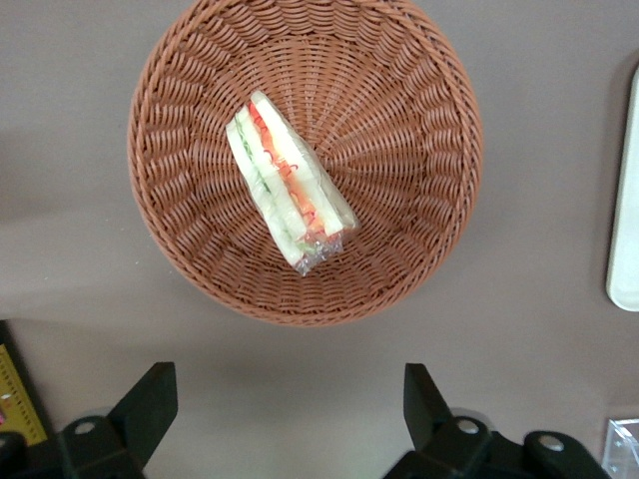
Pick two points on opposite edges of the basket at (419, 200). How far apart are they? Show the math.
Physical size ≈ 28.9 cm
Opposite edges: (129, 163), (480, 163)
Size in the image = 480 - 129 = 351 px
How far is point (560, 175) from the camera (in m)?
0.373
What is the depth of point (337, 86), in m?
0.335
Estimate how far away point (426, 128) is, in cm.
34.7
